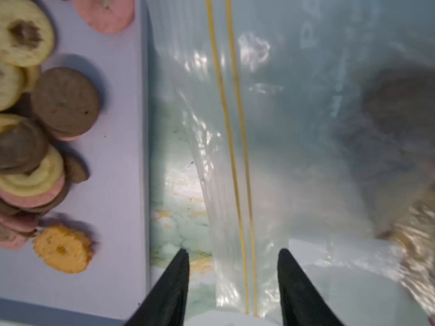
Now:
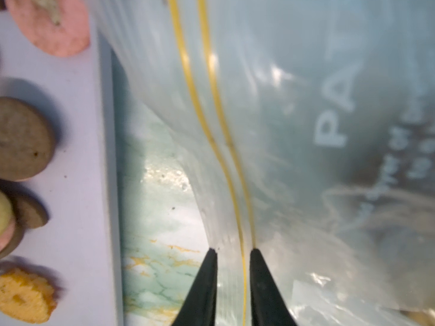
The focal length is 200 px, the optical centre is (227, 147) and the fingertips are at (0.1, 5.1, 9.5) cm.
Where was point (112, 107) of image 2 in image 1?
[147, 73]
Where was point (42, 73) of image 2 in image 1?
[92, 49]
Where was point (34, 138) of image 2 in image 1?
[85, 99]
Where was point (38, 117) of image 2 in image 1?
[89, 83]
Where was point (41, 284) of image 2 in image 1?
[81, 236]
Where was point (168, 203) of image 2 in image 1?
[187, 159]
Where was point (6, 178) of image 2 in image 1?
[60, 138]
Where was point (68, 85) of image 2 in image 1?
[112, 57]
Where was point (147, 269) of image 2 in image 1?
[169, 221]
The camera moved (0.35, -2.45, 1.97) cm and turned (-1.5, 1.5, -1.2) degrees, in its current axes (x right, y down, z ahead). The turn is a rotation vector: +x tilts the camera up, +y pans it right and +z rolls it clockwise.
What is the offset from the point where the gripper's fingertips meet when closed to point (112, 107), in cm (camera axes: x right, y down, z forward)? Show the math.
Match in image 1: (147, 73)
Lens distortion: small, but non-square pixels can throw off triangulation
Depth ≈ 8.6 cm
Right of the camera = (x - centre x) · depth / focal length = (112 - 227) · 8.6 / 200 = -4.9 cm
Down from the camera = (y - centre y) · depth / focal length = (107 - 147) · 8.6 / 200 = -1.7 cm
Offset = (right, down, depth) - fingertips = (-4.9, -1.7, 8.6) - (0.1, 5.1, 9.5) = (-5.0, -6.8, -0.9) cm
Between the fingers? no
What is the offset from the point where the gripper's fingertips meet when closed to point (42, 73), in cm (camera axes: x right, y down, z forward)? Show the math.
Match in image 1: (92, 49)
Lens distortion: small
Without the rotation = (92, 49) rotated by (1.5, -1.5, 1.2) degrees = (85, 38)
Disparity in x = 85 - 42 = 43 px
Pixels from centre = 85 - 227 = -142 px
Depth = (focal length · move right - pixels from centre · move ahead) / disparity = (200 · 0.35 - (-142) · 1.97) / 43 = (70 - (-279.74)) / 43 = 349.74 / 43 = 8.1 cm
Right of the camera ≈ -7.6 cm
Down from the camera ≈ -2.8 cm
Offset = (right, down, depth) - fingertips = (-7.6, -2.8, 8.1) - (0.1, 5.1, 9.5) = (-7.7, -7.9, -1.4) cm
Between the fingers? no
